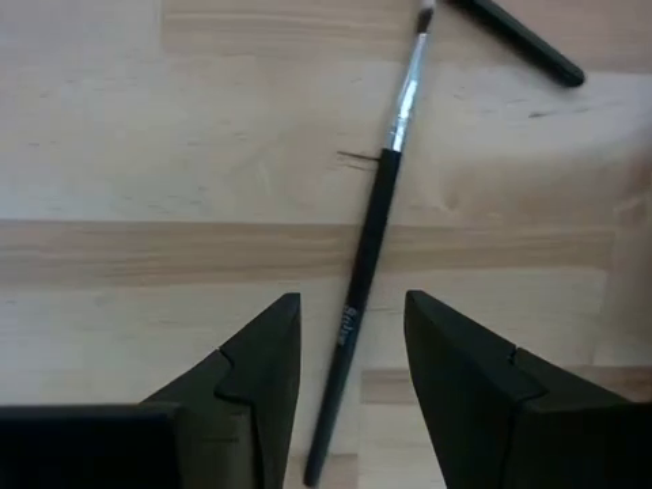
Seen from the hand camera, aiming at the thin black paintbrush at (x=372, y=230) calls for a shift up.
